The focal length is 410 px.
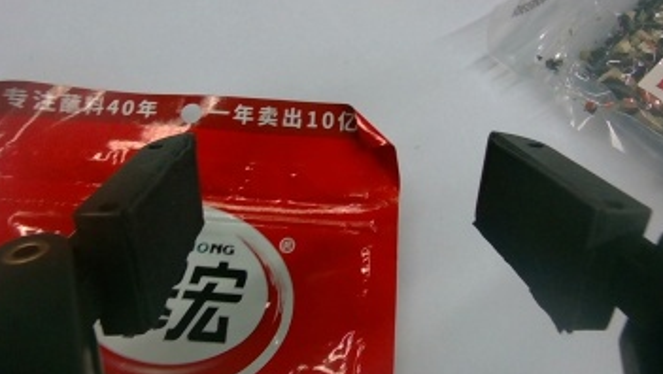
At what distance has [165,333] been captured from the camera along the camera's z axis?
0.14 meters

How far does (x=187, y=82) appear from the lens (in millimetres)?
183

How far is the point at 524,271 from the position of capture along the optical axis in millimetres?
95

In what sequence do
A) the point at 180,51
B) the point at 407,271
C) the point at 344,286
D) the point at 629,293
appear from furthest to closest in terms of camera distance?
the point at 180,51
the point at 407,271
the point at 344,286
the point at 629,293

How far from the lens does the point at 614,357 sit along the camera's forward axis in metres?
0.16

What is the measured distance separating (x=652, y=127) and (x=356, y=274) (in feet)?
0.52

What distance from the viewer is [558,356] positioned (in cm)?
16.1

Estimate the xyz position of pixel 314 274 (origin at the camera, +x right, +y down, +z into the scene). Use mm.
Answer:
(-6, 31, 144)

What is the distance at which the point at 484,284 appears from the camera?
0.17 meters

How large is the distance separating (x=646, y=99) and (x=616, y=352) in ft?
0.39

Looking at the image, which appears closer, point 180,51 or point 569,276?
point 569,276

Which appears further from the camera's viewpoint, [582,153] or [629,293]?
[582,153]

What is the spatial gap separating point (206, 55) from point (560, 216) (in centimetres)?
16.4

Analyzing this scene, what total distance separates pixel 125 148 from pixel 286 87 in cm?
7.6

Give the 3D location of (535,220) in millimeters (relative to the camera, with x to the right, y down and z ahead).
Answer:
(44, 7, 90)

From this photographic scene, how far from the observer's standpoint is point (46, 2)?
18.8cm

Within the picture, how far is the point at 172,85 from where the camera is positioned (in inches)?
7.11

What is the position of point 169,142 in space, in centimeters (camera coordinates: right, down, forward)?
(-4.0, -1.1, 9.9)

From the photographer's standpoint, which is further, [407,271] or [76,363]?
[407,271]

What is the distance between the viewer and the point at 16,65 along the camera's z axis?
173mm

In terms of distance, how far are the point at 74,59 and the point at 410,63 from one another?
0.16 meters

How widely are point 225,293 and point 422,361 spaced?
7.6 cm

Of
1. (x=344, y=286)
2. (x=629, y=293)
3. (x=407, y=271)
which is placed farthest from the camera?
(x=407, y=271)
